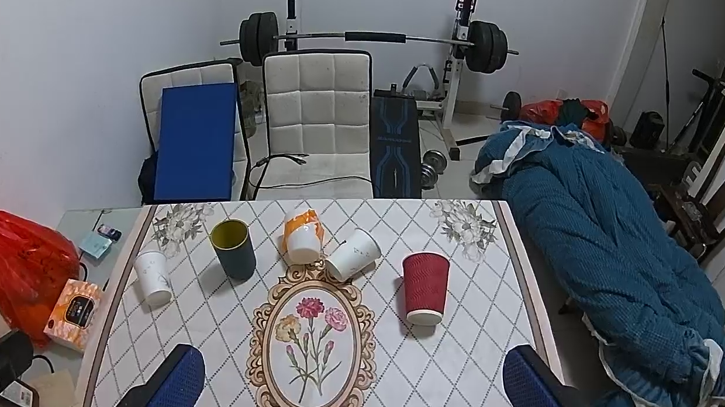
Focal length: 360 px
### Which of the dark teal cup at (x=231, y=239) or the red ribbed paper cup at (x=425, y=270) would come nearer the other if slid leftward in the camera's view?
the red ribbed paper cup

### Project the centers of the dark teal cup at (x=231, y=239) and the white cup at (x=361, y=249) onto the image's horizontal axis. Which end of the resulting interval, right or left, comes from the white cup at (x=361, y=249)?
right

